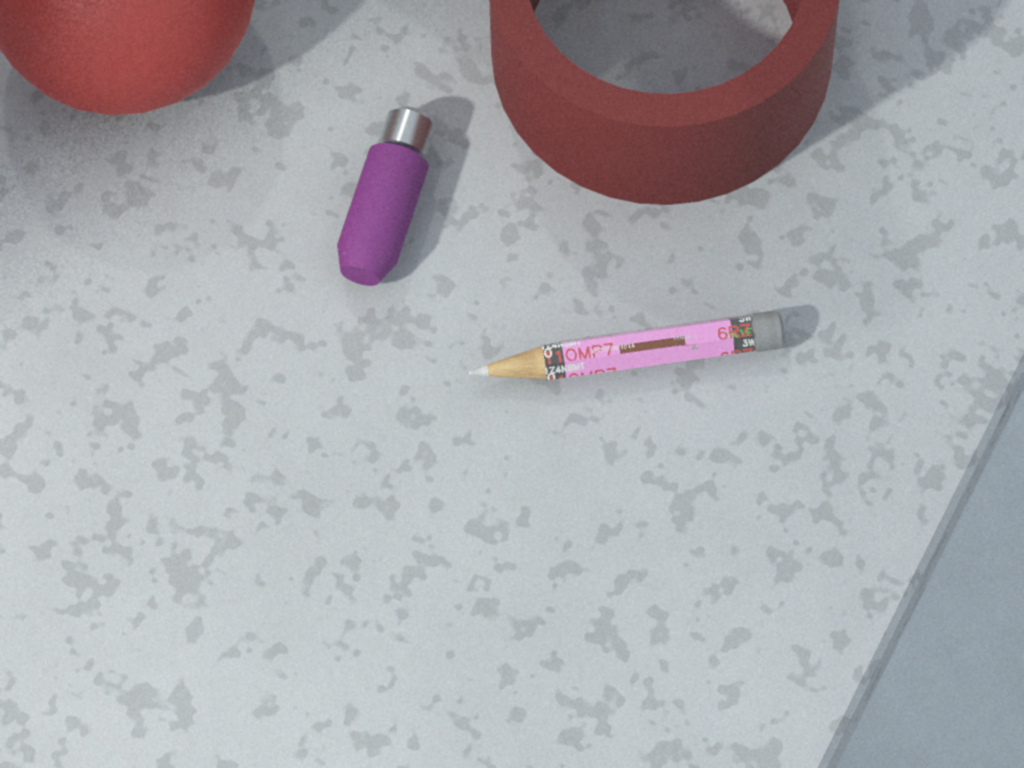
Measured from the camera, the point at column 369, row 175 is 1.21 m away.
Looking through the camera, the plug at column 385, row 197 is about 1.21 m away.
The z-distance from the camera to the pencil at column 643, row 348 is 1.20 m.
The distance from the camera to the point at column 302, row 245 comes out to 1.22 m.
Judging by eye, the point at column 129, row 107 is 1.21 m from the camera.
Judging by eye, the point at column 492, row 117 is 1.24 m from the camera.
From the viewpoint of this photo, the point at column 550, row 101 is 1.19 m away.
